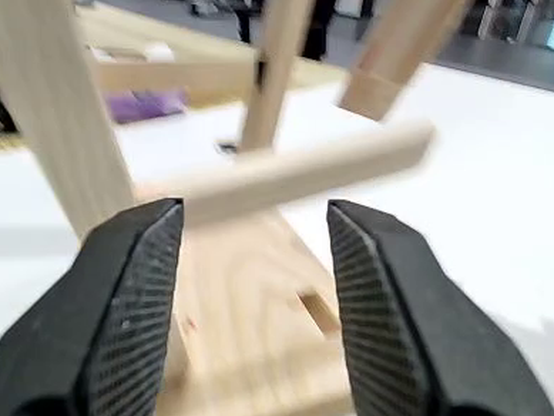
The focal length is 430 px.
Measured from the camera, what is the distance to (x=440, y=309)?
62mm

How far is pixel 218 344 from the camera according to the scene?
0.232m

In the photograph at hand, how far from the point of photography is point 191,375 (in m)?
0.214

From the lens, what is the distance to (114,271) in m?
0.064

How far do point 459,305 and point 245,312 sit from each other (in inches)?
7.88

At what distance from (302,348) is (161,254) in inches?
6.66

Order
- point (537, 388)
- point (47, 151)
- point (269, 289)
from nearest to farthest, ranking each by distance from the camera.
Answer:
point (537, 388), point (47, 151), point (269, 289)

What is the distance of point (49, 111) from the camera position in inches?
4.08

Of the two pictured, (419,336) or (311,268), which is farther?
(311,268)

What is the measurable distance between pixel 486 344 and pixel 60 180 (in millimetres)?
103

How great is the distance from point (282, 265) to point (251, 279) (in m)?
0.027

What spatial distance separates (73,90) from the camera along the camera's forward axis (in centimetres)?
10.3

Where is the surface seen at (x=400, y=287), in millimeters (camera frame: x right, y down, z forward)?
(18, 12, 64)

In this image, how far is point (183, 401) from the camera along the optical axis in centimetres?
20.3

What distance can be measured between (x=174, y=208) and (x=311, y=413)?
16.3 cm

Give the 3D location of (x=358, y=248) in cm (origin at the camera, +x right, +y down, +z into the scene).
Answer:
(1.4, 0.7, 7.6)

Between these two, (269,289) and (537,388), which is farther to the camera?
(269,289)

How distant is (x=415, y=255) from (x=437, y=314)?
11 mm

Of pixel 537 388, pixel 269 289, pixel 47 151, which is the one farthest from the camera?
pixel 269 289

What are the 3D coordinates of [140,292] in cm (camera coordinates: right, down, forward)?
(-2.2, 1.4, 6.9)

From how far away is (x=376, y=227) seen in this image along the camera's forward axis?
0.077 meters

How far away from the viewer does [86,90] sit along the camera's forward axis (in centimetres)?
10.4
